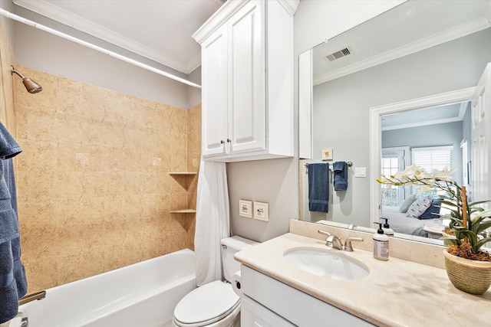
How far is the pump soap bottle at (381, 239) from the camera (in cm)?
90.2
